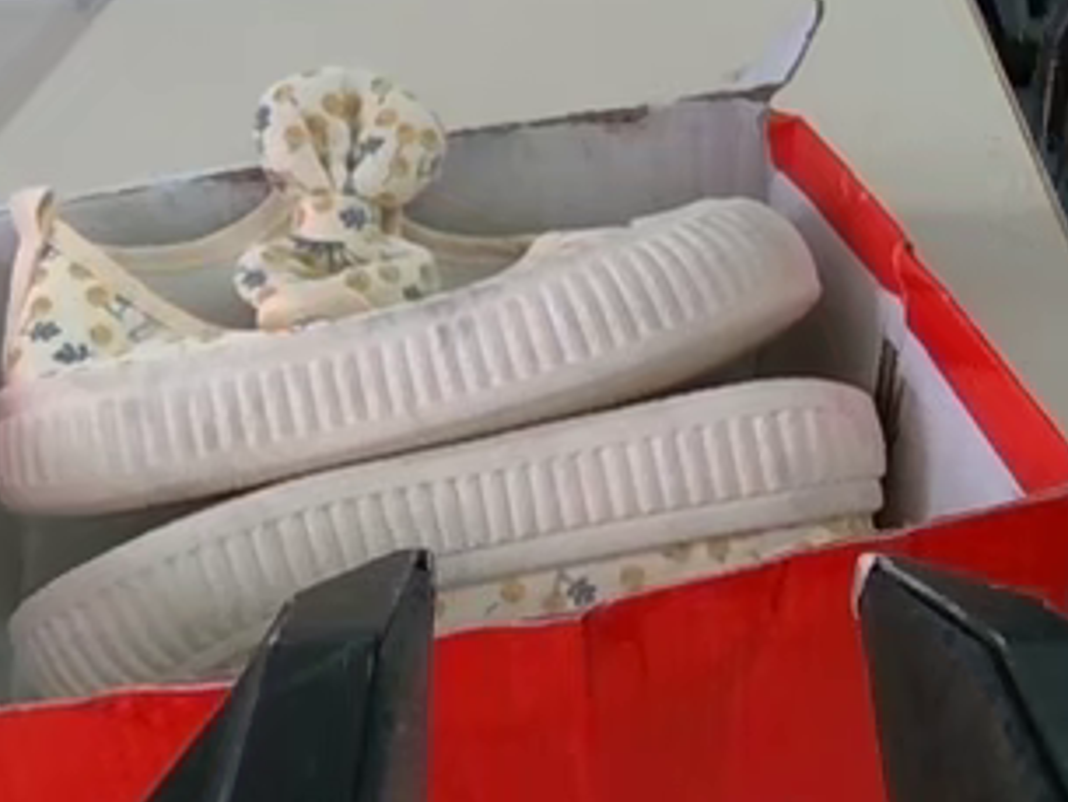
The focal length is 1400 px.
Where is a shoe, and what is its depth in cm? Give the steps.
Position in the image: (723, 478)
Endpoints: (10, 637), (883, 448)
Apparent size = √((883 − 10)² + (637 − 448)²) = 893 px
Actual size ≈ 15.6 cm
Depth = focal length × actual size ÷ apparent size = 1400 × 15.6 ÷ 893 = 24.5 cm
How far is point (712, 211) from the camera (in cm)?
26.9
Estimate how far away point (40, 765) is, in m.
0.18
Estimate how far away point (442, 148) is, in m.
0.30
